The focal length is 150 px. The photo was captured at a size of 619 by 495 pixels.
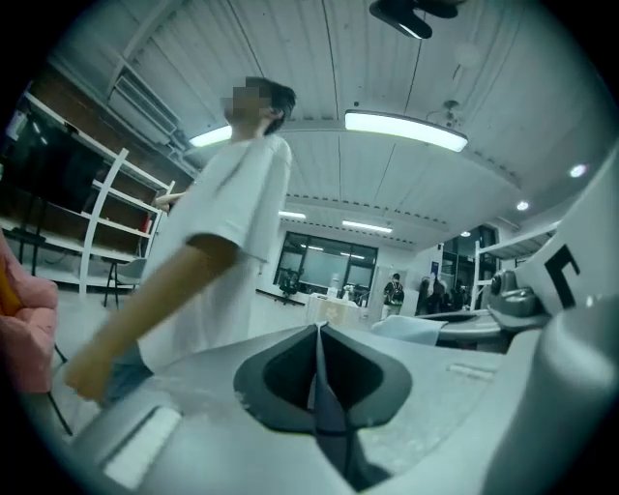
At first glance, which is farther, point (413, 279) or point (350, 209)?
point (413, 279)

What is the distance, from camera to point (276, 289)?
4.923m

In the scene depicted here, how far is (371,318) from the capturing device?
13.251 ft

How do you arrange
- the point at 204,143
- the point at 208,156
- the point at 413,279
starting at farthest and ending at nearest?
the point at 413,279 → the point at 208,156 → the point at 204,143

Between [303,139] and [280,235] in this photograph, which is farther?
[280,235]

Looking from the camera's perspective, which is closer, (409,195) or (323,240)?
(409,195)

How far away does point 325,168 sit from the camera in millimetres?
2243

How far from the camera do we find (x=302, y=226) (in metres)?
5.321

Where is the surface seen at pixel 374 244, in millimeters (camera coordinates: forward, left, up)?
(4774, -2045, 310)

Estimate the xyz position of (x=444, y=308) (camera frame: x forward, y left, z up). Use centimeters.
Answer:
(364.4, -420.1, -181.1)

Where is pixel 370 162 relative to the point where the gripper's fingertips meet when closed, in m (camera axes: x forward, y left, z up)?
(1.744, -0.808, 1.372)

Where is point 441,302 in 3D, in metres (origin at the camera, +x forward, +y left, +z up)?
(3.674, -4.045, -1.566)

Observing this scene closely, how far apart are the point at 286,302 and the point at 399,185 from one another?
436.0 cm

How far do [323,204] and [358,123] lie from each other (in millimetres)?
2268

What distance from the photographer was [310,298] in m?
2.187

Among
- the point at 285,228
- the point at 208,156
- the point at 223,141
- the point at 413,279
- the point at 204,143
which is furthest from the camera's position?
the point at 285,228

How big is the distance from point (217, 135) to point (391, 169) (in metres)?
2.432

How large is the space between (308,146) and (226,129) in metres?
1.107

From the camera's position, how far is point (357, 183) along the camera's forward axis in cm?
239.7

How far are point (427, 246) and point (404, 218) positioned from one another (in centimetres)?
165.7

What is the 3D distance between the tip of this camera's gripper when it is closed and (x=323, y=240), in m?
5.070

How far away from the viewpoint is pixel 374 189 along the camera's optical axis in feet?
8.022

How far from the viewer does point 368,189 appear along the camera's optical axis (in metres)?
2.476

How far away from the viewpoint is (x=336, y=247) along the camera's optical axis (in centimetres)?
503.6

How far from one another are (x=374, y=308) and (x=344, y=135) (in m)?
4.308

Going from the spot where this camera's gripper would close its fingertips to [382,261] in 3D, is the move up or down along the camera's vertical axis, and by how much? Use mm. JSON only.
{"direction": "down", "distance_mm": 224}

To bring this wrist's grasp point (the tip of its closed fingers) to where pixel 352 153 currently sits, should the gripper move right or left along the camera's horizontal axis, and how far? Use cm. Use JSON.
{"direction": "right", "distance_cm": 51.9}
